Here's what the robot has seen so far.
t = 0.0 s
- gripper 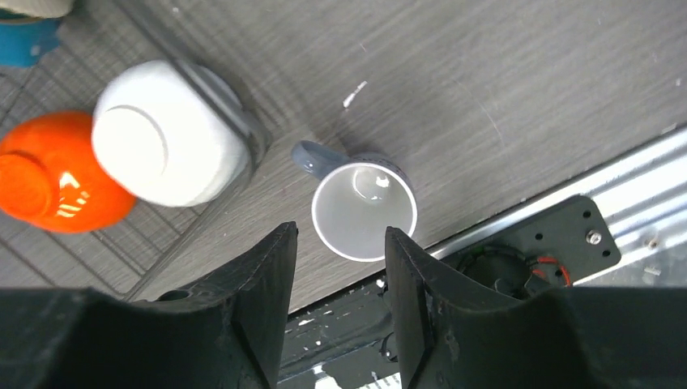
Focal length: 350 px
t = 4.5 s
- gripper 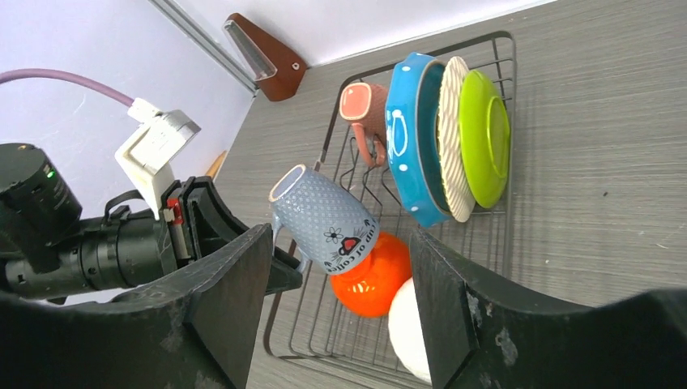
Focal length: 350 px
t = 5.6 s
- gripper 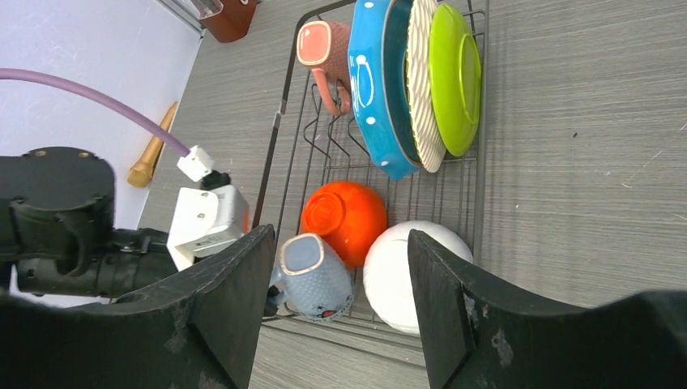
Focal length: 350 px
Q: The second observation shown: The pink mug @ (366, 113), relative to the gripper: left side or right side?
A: Right.
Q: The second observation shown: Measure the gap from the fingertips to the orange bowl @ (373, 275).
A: 10.1 inches.
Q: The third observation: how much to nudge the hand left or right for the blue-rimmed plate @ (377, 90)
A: 1.1 inches to the right.
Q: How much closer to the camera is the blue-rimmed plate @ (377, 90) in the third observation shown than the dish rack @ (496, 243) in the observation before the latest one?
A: 4.7 inches.
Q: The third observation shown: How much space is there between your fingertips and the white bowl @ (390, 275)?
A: 7.6 inches.
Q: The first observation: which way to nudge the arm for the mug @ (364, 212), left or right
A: Right.
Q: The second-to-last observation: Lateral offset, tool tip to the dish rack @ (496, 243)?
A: 7.1 inches to the right.
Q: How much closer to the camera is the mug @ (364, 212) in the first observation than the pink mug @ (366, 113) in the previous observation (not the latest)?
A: 6.1 inches.
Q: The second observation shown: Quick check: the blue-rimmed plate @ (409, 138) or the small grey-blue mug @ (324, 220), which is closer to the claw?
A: The small grey-blue mug.
